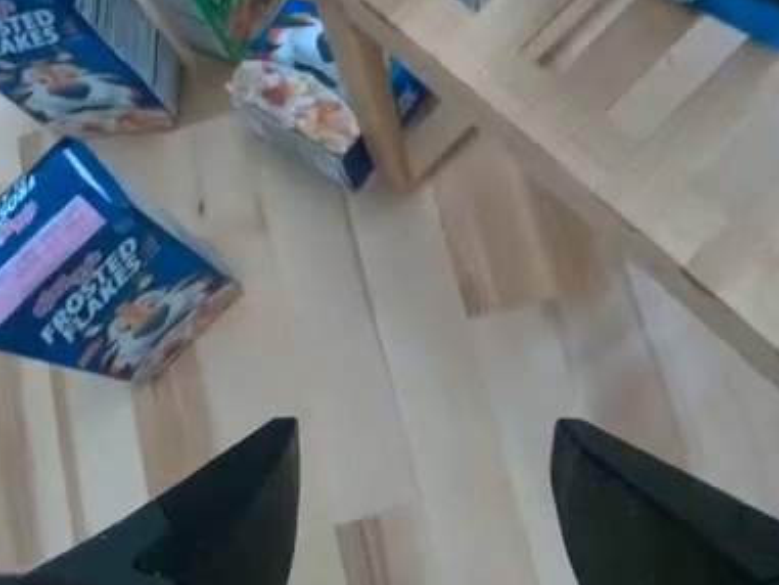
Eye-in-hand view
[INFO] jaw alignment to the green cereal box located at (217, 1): left 8 centimeters, up 9 centimeters
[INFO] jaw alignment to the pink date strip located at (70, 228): left 11 centimeters, up 1 centimeter
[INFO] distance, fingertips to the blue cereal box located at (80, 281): 18 centimeters
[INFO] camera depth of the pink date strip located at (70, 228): 22 centimeters
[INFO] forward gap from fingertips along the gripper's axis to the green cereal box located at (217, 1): 26 centimeters
